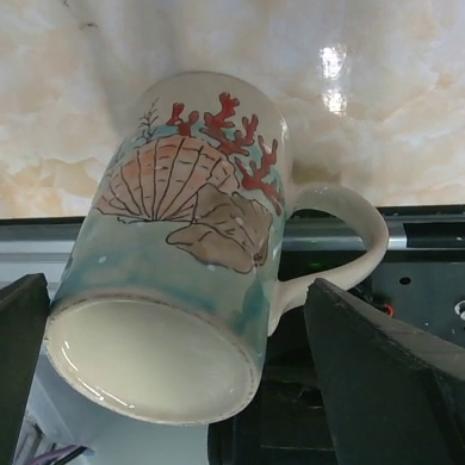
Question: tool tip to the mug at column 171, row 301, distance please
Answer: The mug at column 171, row 301 sits 0.014 metres from the gripper's fingertips.

